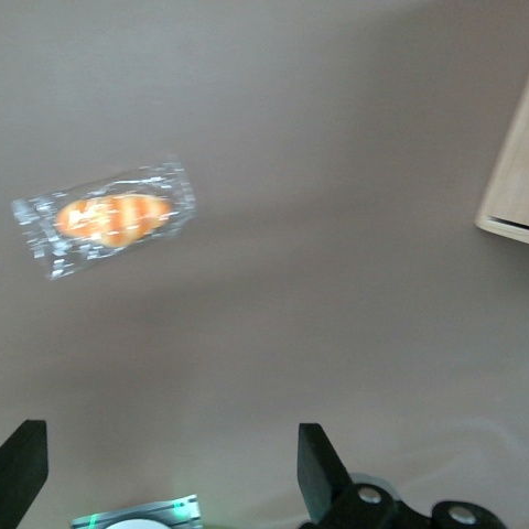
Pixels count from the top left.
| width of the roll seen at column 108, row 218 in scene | 8.4 centimeters. |
